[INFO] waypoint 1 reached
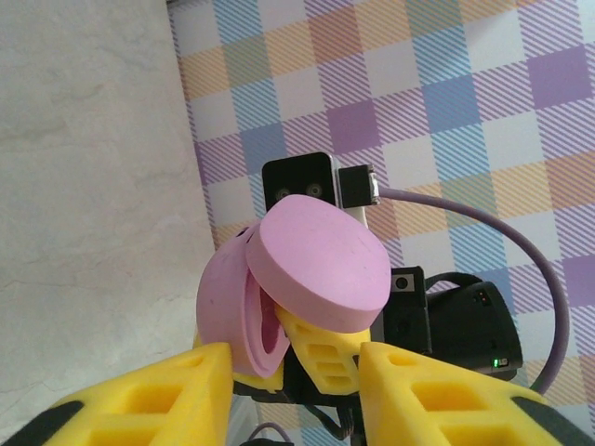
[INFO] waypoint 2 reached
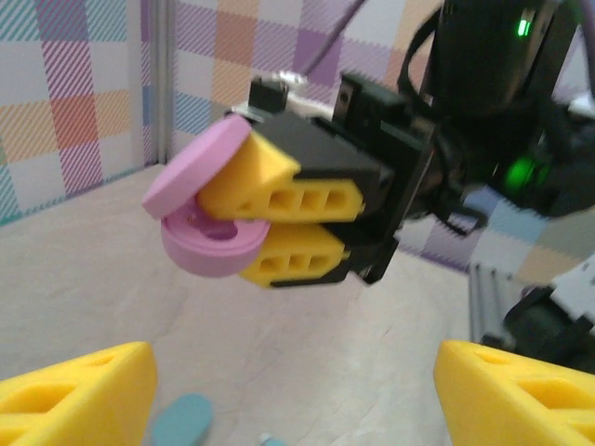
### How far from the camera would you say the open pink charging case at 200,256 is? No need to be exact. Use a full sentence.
Looking through the camera, the open pink charging case at 200,256 is about 13 cm away.

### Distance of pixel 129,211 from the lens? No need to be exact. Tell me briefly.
The camera's distance to pixel 129,211 comes out to 65 cm.

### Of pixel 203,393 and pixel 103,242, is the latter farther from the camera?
yes

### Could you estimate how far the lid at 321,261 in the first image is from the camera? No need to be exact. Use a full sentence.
Measured from the camera, the lid at 321,261 in the first image is 9 cm away.

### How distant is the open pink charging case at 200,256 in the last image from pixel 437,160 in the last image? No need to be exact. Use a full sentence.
The distance of pixel 437,160 in the last image from the open pink charging case at 200,256 in the last image is about 14 cm.

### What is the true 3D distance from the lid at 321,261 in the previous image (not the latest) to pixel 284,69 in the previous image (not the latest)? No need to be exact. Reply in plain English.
Straight-line distance, the lid at 321,261 in the previous image (not the latest) to pixel 284,69 in the previous image (not the latest): 69 cm.

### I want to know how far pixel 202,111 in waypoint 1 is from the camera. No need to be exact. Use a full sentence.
The camera is separated from pixel 202,111 in waypoint 1 by 74 cm.

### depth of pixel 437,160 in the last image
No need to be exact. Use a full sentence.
Pixel 437,160 in the last image has a depth from the camera of 20 cm.

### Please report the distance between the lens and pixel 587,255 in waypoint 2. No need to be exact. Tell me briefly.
The depth at pixel 587,255 in waypoint 2 is 64 cm.

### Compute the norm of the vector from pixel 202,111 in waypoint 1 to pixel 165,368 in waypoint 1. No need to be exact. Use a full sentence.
Between pixel 202,111 in waypoint 1 and pixel 165,368 in waypoint 1, the distance is 73 cm.

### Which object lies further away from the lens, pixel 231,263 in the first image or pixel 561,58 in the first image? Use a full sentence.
When pixel 231,263 in the first image and pixel 561,58 in the first image are compared by camera distance, the farther is pixel 561,58 in the first image.

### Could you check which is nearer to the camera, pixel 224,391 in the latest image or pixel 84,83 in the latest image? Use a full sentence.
Checking pixel 224,391 in the latest image against pixel 84,83 in the latest image, the one with less depth is pixel 224,391 in the latest image.

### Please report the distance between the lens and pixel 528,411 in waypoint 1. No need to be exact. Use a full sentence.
The camera is separated from pixel 528,411 in waypoint 1 by 6 cm.

